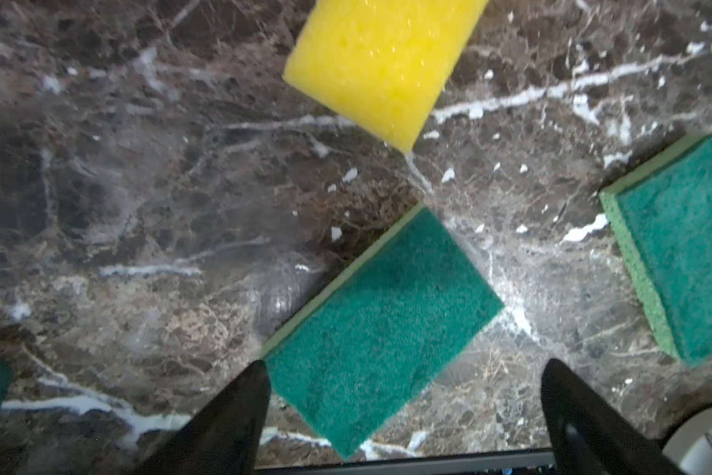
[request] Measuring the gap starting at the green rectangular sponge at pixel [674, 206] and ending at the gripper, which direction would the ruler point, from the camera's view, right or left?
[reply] left
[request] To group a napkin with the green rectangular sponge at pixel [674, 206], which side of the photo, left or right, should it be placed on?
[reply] right
